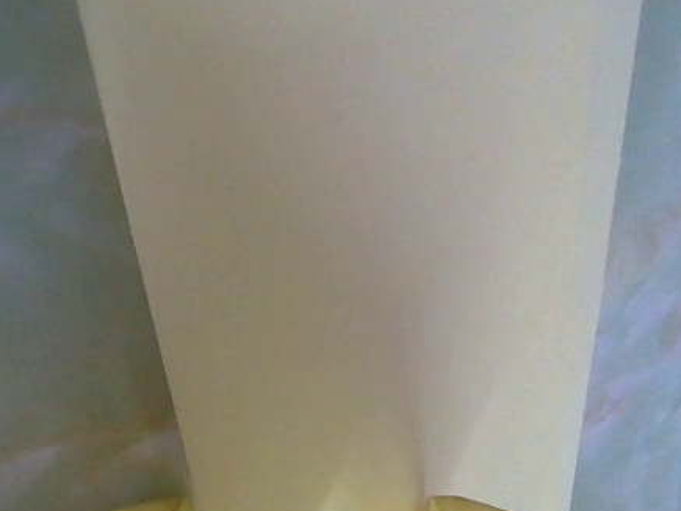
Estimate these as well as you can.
**Give the depth of the spot at pixel (313,284) relative to the camera. Reply in plain English.**
I'd estimate 8.7 cm.

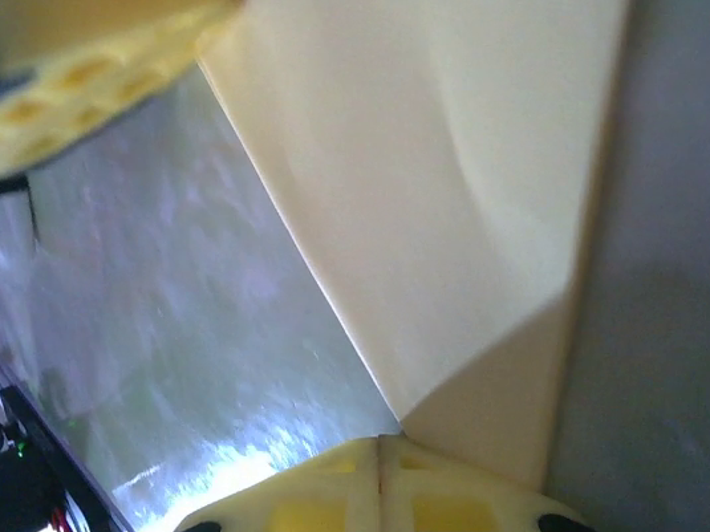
**Give the depth of the spot at pixel (356,231) relative to the camera. Reply in plain English.**
I'd estimate 8.4 cm.

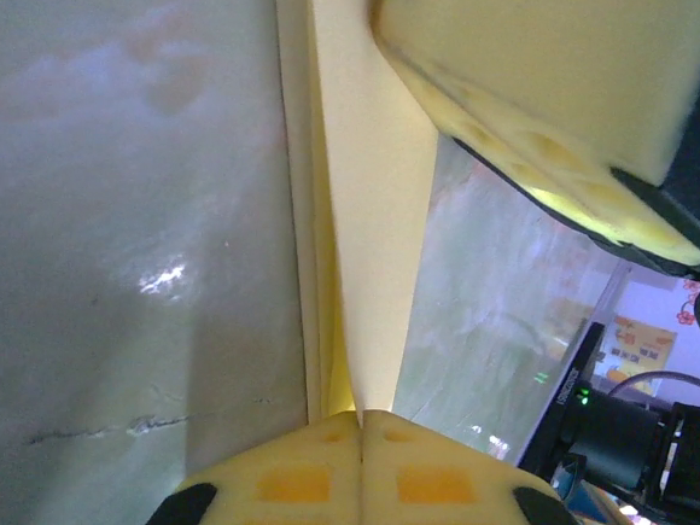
**Give the depth of the spot at pixel (657,128) relative to the camera. Reply in plain English.**
I'd estimate 4.9 cm.

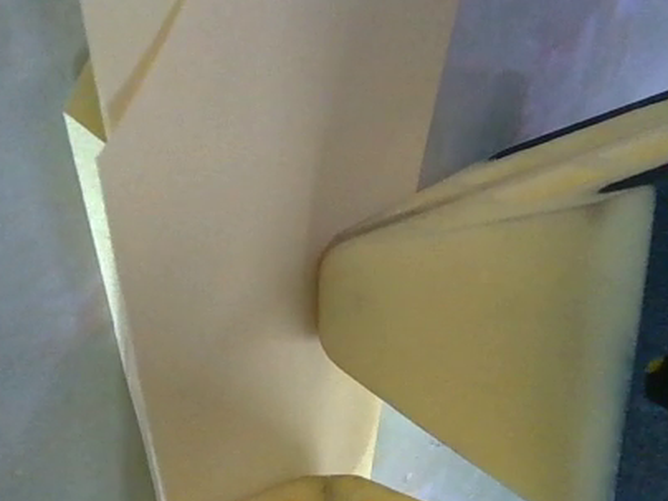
**Give the depth of the spot at pixel (100,455) relative to the camera. Reply in plain English.**
I'd estimate 6.8 cm.

